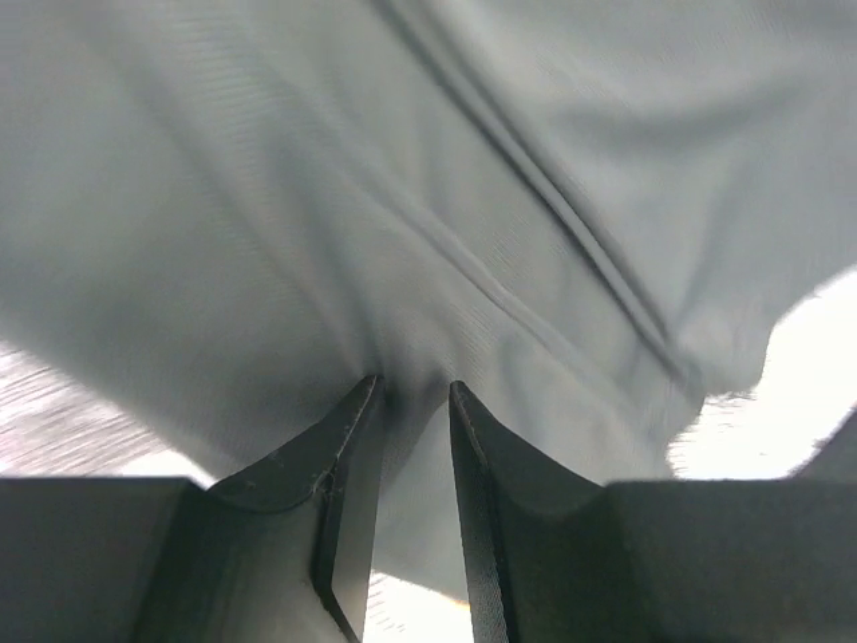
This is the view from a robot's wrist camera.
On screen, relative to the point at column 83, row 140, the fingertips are lower.
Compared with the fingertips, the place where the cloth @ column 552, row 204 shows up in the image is higher.
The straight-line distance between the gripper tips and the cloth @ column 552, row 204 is 6 cm.
